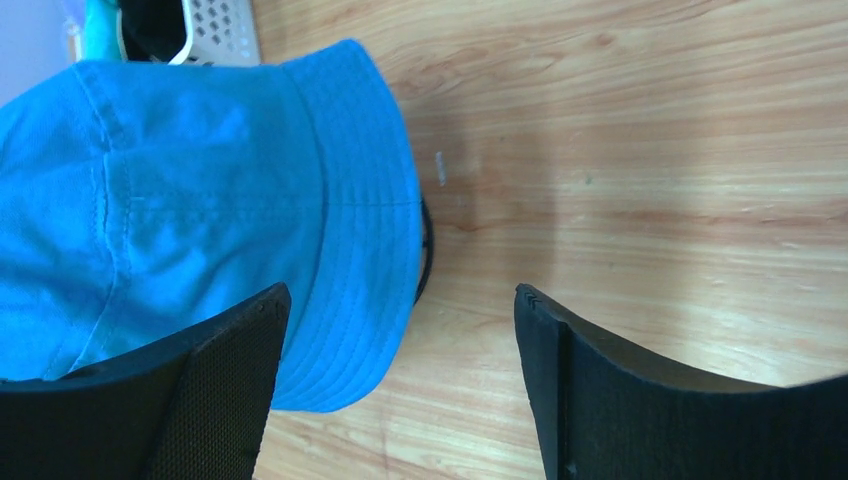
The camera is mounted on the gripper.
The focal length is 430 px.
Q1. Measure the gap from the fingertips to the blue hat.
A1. 3.4 inches

